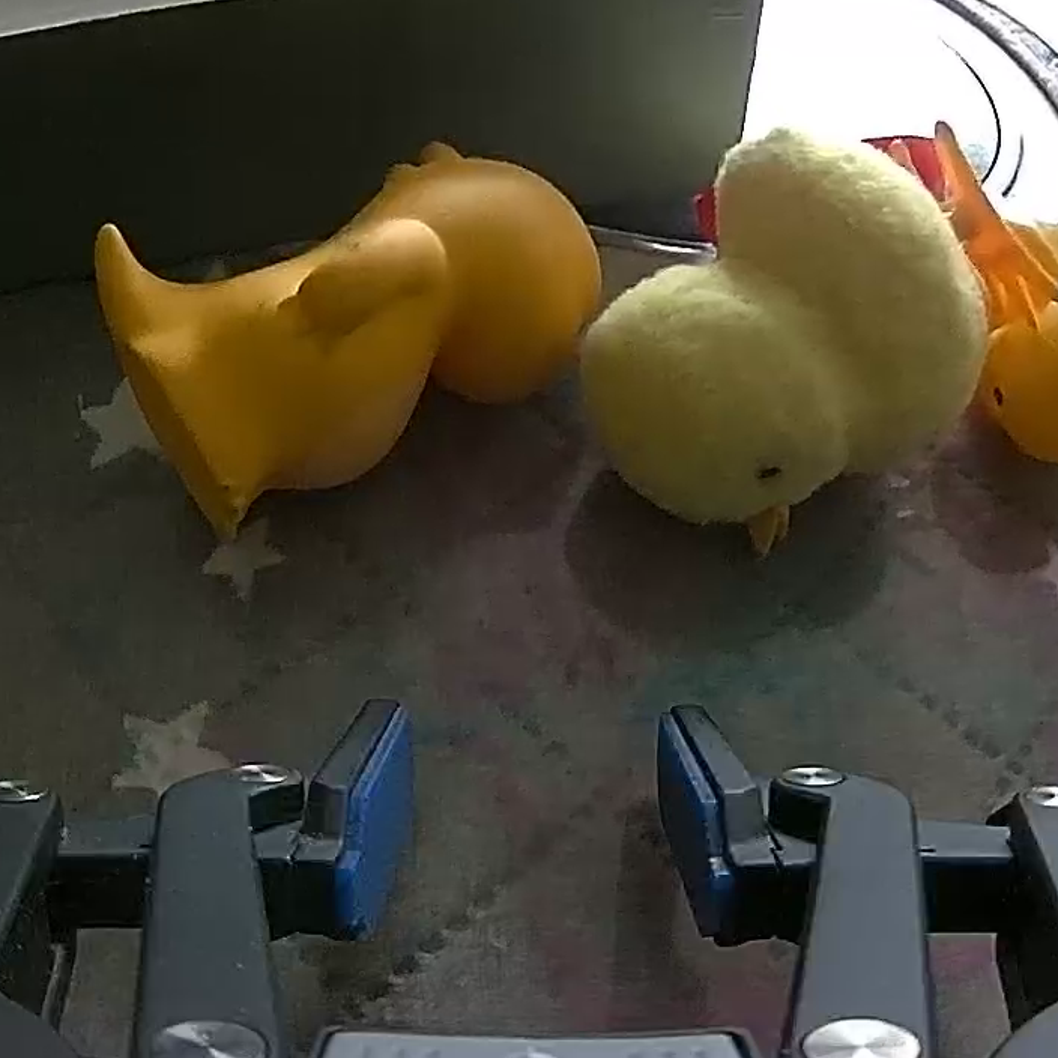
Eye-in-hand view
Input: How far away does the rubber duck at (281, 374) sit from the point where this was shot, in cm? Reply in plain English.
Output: The distance from the camera to the rubber duck at (281, 374) is 17.8 cm.
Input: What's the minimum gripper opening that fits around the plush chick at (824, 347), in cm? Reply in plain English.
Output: The breadth of the plush chick at (824, 347) is about 5.3 cm.
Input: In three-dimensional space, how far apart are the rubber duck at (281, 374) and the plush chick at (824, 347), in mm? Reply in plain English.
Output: Measured point to point, the rubber duck at (281, 374) and the plush chick at (824, 347) are 91 mm apart.
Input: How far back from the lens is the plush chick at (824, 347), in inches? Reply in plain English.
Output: The camera is separated from the plush chick at (824, 347) by 7.4 in.
